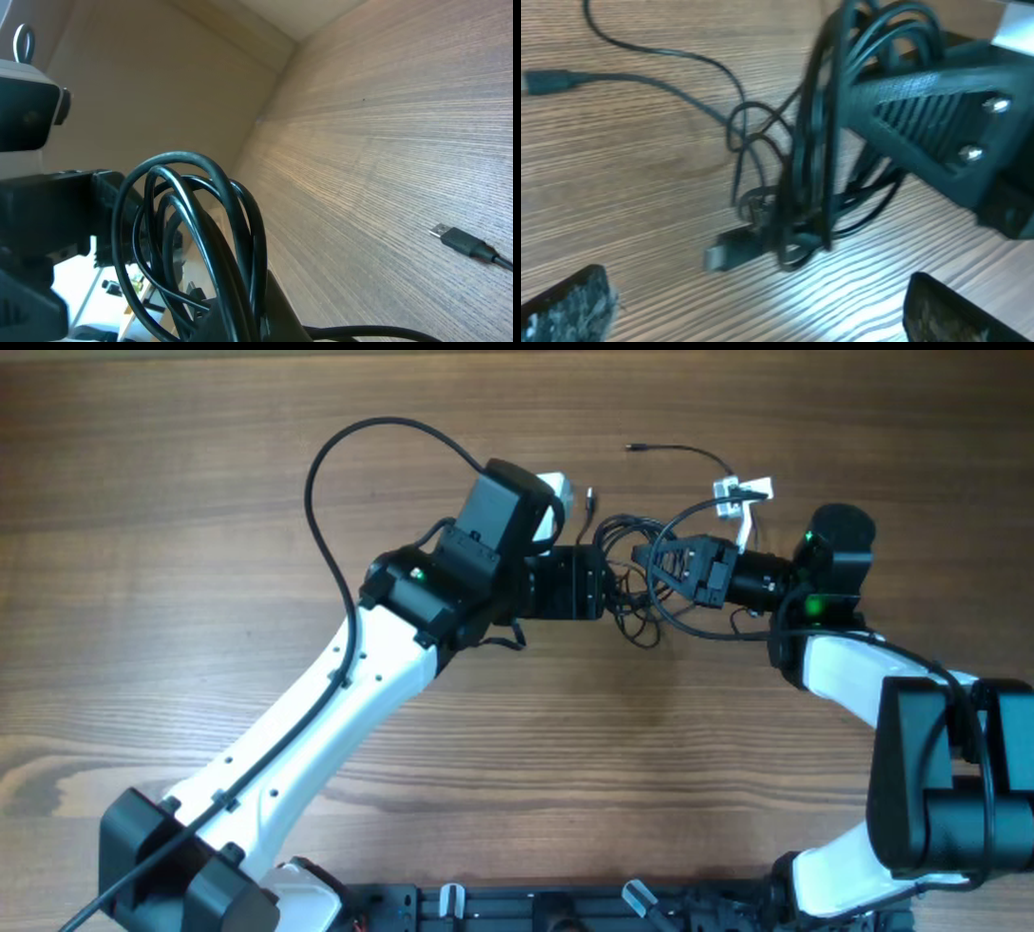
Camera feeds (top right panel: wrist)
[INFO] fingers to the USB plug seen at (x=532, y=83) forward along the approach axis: 16.6 cm
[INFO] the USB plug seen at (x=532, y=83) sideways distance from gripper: left by 14.2 cm
